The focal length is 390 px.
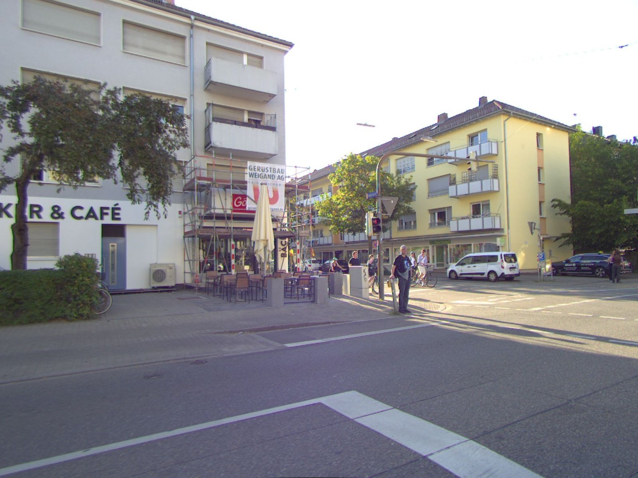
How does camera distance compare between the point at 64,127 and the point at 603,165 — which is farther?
the point at 603,165

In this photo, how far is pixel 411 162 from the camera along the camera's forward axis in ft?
127

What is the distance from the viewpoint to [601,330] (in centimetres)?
713

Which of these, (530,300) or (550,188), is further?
(550,188)

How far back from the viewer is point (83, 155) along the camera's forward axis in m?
7.67

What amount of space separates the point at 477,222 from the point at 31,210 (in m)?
28.1

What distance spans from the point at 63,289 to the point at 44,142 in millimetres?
3349

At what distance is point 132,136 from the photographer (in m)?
9.44

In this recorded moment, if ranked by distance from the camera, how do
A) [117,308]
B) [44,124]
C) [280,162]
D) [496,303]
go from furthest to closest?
[280,162] > [496,303] > [117,308] > [44,124]

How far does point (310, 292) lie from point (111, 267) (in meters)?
9.07

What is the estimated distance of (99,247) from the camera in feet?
52.8

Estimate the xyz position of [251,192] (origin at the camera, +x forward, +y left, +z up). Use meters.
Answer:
(16.79, 2.89, 1.90)

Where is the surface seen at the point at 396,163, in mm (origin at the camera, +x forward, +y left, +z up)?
(40478, -7894, 7508)

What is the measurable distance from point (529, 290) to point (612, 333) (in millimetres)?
8736

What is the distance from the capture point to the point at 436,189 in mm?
35697

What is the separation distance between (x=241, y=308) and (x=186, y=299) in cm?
278

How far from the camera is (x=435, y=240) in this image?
118ft

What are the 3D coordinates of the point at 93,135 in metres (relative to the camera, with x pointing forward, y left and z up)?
(7.97, 4.60, 2.02)

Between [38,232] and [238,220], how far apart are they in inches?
312

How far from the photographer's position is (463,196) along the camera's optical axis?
33.1 meters

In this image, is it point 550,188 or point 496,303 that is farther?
point 550,188

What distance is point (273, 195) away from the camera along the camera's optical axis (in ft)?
56.9

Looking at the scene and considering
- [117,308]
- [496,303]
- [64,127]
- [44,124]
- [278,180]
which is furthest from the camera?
[278,180]
